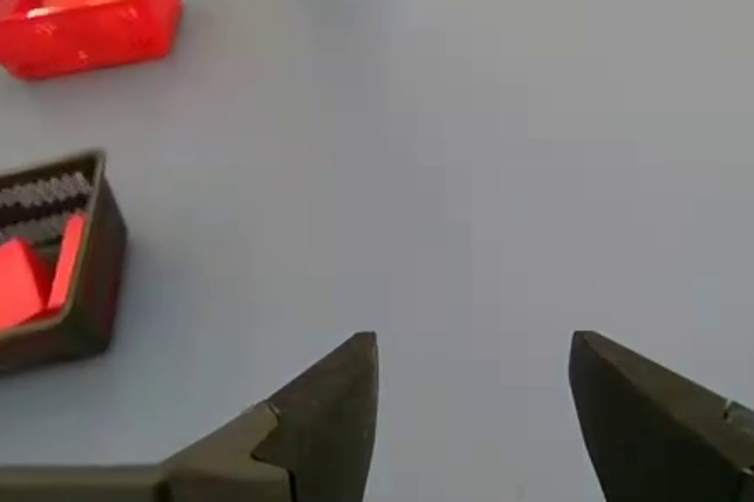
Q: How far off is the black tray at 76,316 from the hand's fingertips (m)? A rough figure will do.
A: 0.22 metres
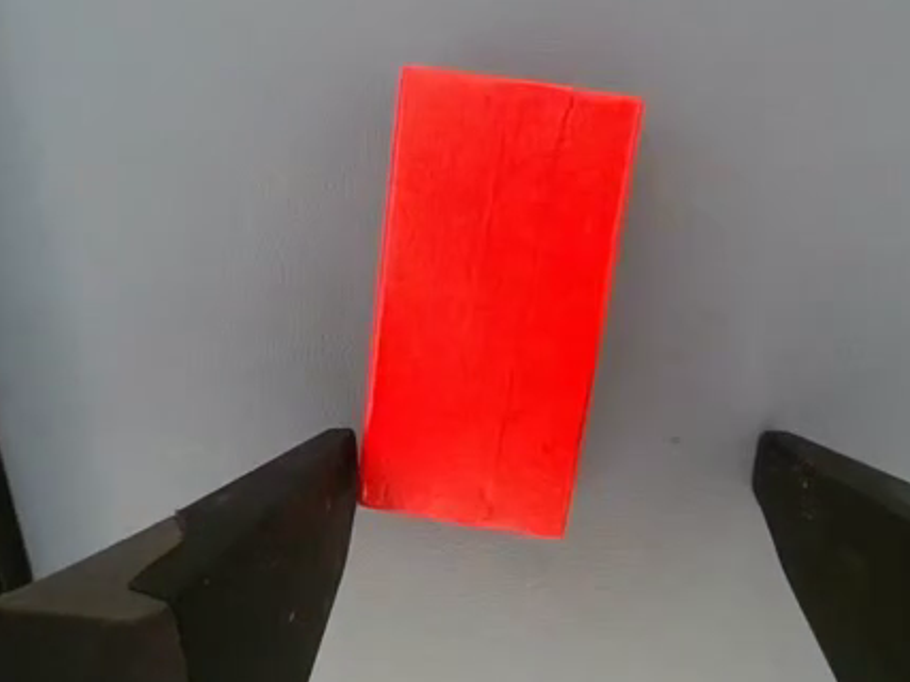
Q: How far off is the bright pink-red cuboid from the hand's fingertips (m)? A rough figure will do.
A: 0.04 metres
